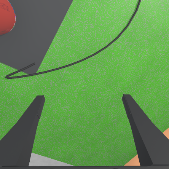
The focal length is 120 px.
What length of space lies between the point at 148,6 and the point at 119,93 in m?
0.188

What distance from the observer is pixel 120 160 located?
44.2 cm

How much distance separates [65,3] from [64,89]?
15.1 centimetres

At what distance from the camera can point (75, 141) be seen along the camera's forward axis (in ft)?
1.069

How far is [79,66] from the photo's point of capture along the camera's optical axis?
0.775ft

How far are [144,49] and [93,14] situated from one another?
0.138 metres

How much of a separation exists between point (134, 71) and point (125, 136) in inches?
8.91

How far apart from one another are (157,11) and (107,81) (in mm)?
169

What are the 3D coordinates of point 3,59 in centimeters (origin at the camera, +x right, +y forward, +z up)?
(-13.3, 19.1, 4.1)

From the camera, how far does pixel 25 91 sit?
225 millimetres

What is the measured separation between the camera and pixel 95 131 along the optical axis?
33.3 centimetres

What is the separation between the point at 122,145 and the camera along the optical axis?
40.1cm

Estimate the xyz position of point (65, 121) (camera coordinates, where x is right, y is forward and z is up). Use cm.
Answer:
(-4.6, 28.5, -9.0)

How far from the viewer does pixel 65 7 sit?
0.612ft

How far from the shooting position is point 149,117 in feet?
1.246

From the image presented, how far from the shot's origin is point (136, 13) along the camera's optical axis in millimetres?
222

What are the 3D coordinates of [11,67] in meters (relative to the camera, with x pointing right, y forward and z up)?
(-0.124, 0.199, 0.029)
